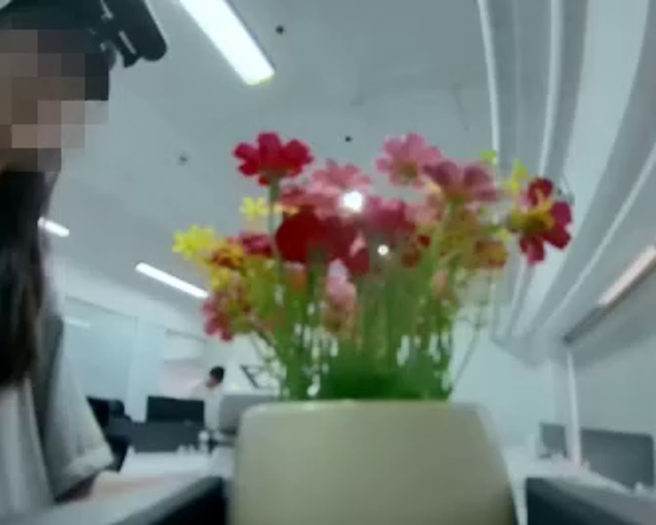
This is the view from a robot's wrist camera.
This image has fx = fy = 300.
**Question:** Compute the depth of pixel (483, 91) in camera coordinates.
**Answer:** 1.72m.

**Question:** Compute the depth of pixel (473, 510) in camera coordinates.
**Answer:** 0.05m.

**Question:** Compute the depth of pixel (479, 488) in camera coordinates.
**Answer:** 0.05m.

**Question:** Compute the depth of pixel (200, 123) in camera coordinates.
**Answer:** 2.25m.

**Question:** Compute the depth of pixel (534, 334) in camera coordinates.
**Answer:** 2.74m.

